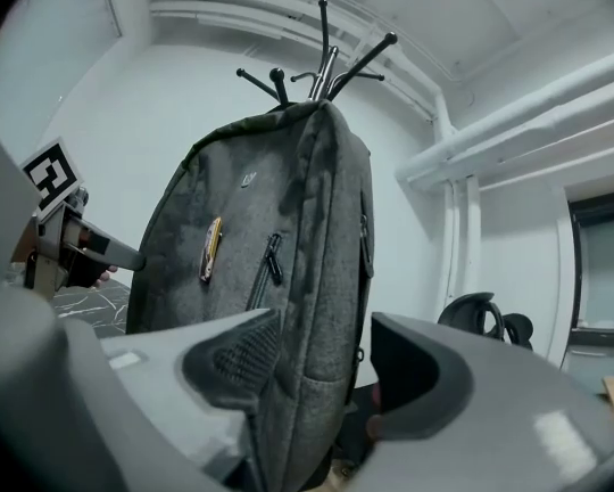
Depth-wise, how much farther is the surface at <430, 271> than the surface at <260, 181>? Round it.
~122 centimetres

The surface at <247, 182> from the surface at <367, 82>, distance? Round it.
~193 centimetres

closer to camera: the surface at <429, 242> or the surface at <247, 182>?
the surface at <247, 182>

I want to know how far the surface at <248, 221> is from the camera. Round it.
~17 centimetres

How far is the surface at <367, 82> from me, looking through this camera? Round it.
~119 centimetres

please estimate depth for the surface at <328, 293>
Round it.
~10 centimetres

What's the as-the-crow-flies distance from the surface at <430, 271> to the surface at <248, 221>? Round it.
~177 centimetres

